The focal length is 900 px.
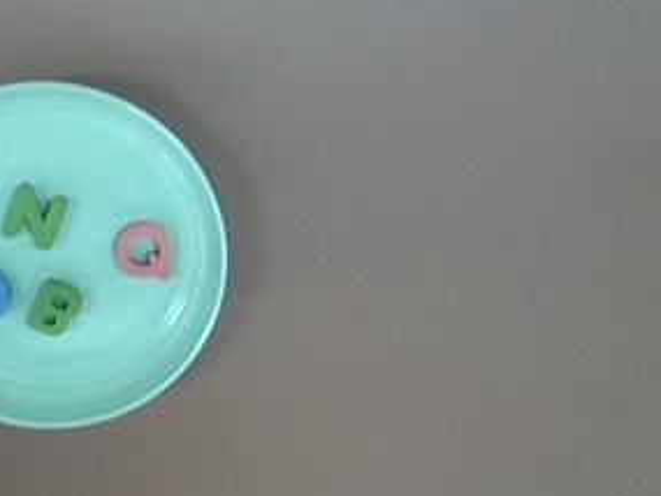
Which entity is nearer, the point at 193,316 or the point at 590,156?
the point at 193,316

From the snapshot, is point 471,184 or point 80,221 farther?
point 471,184

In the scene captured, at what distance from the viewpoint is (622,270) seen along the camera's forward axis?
571mm

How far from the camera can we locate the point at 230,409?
21.54 inches

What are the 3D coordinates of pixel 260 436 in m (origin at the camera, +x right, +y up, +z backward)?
(-0.044, -0.117, -0.556)

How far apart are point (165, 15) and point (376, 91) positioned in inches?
4.91

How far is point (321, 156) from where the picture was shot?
0.52 metres

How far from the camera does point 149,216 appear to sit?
19.76 inches

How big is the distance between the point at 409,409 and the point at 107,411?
187 mm

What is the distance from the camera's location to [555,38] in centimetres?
52.5

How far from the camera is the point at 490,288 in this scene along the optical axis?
1.831ft

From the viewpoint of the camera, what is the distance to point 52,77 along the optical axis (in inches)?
18.73

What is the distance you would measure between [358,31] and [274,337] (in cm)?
18.3

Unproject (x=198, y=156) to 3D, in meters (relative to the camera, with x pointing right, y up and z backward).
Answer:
(-0.075, 0.052, -0.503)

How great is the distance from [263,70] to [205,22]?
0.04 meters

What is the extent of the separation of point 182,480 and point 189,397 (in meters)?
0.06

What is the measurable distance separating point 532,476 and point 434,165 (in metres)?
0.22

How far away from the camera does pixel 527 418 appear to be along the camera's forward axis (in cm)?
58.7

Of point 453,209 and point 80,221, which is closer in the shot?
point 80,221

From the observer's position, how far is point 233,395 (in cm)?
54.5

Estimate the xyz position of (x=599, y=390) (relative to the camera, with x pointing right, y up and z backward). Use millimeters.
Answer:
(165, -89, -591)
